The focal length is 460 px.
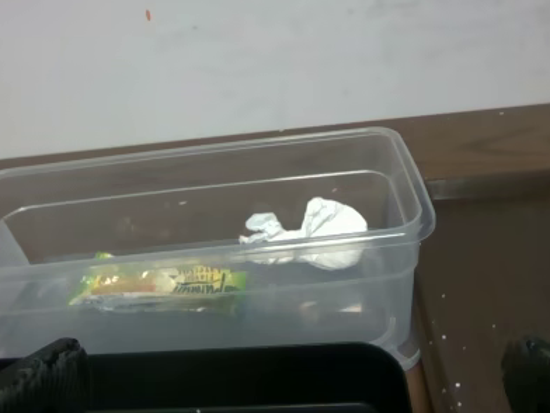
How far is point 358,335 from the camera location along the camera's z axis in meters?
0.27

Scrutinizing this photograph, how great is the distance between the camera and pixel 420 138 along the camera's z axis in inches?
21.43

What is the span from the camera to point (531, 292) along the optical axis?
1.026 feet

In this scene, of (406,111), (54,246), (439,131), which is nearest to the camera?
(54,246)

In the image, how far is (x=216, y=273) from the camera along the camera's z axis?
0.24 metres

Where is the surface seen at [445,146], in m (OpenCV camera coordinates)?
(0.197, -0.069, 0.517)

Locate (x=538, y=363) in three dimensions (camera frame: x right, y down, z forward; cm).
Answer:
(4.9, 2.9, 8.3)

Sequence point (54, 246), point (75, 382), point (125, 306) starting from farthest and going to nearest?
point (54, 246) → point (125, 306) → point (75, 382)

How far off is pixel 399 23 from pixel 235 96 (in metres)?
0.22

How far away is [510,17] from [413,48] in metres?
0.12

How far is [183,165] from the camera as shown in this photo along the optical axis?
0.35 m

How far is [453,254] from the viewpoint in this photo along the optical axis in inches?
14.18

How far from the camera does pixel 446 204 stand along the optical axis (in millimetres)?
420

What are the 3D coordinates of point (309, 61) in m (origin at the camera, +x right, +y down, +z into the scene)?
(0.044, -0.183, 0.570)

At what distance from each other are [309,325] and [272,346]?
0.078ft

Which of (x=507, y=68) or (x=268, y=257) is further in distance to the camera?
(x=507, y=68)

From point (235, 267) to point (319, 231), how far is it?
4.53 inches

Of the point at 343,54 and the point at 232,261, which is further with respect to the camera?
the point at 343,54

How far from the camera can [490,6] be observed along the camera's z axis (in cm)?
52.6

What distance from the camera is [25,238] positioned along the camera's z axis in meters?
0.38

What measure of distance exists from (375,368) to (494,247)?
17.1cm

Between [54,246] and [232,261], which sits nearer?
[232,261]

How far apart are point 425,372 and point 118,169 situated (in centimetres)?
26.3
